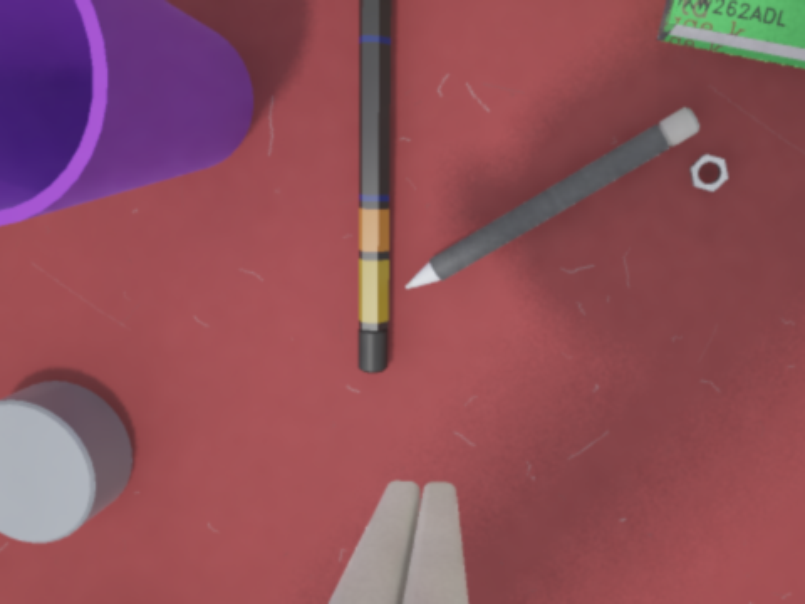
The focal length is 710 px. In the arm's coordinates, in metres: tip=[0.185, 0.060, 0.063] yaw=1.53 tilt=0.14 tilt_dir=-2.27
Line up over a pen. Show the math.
Pen: pixel (559, 197)
Where the gripper would land: (490, 340)
Error right in the picture ≈ 0.020 m
Error up in the picture ≈ 0.048 m
Picture right, in the arm's axes = (cos(yaw), sin(yaw)) = (cos(1.53), sin(1.53)) = (0.041, 0.999)
Picture up, in the arm's axes = (-sin(yaw), cos(yaw)) = (-0.999, 0.041)
Move = error right × picture right + error up × picture up = 0.020 × (0.041, 0.999) + 0.048 × (-0.999, 0.041) = (-0.047, 0.022) m
Goal = tip + move = (0.185, 0.060) + (-0.047, 0.022) = (0.138, 0.082) m
Distance to move = √((-0.047)² + 0.022²) = 0.052 m
Already lined up (within 0.02 m)? 0.052 ≥ 0.02, so no
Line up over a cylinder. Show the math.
Cylinder: pixel (42, 460)
Where the gripper would land: (490, 340)
Error right in the picture ≈ -0.148 m
Error up in the picture ≈ -0.046 m
Picture right, in the arm's axes = (cos(yaw), sin(yaw)) = (cos(1.53), sin(1.53)) = (0.041, 0.999)
Picture up, in the arm's axes = (-sin(yaw), cos(yaw)) = (-0.999, 0.041)
Move = error right × picture right + error up × picture up = -0.148 × (0.041, 0.999) + (-0.046) × (-0.999, 0.041) = (0.040, -0.150) m
Goal = tip + move = (0.185, 0.060) + (0.040, -0.150) = (0.225, -0.090) m
Distance to move = √(0.040² + (-0.150)²) = 0.155 m
Already lined up (within 0.02 m)? 0.155 ≥ 0.02, so no
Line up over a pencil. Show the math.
Pencil: pixel (374, 183)
Where the gripper would land: (490, 340)
Error right in the picture ≈ -0.037 m
Error up in the picture ≈ 0.051 m
Picture right, in the arm's axes = (cos(yaw), sin(yaw)) = (cos(1.53), sin(1.53)) = (0.041, 0.999)
Picture up, in the arm's axes = (-sin(yaw), cos(yaw)) = (-0.999, 0.041)
Move = error right × picture right + error up × picture up = -0.037 × (0.041, 0.999) + 0.051 × (-0.999, 0.041) = (-0.052, -0.035) m
Goal = tip + move = (0.185, 0.060) + (-0.052, -0.035) = (0.133, 0.025) m
Distance to move = √((-0.052)² + (-0.035)²) = 0.063 m
Already lined up (within 0.02 m)? 0.063 ≥ 0.02, so no
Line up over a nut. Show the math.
Nut: pixel (720, 171)
Where the gripper would land: (490, 340)
Error right in the picture ≈ 0.068 m
Error up in the picture ≈ 0.058 m
Picture right, in the arm's axes = (cos(yaw), sin(yaw)) = (cos(1.53), sin(1.53)) = (0.041, 0.999)
Picture up, in the arm's axes = (-sin(yaw), cos(yaw)) = (-0.999, 0.041)
Move = error right × picture right + error up × picture up = 0.068 × (0.041, 0.999) + 0.058 × (-0.999, 0.041) = (-0.055, 0.070) m
Goal = tip + move = (0.185, 0.060) + (-0.055, 0.070) = (0.130, 0.130) m
Distance to move = √((-0.055)² + 0.070²) = 0.089 m
Already lined up (within 0.02 m)? 0.089 ≥ 0.02, so no
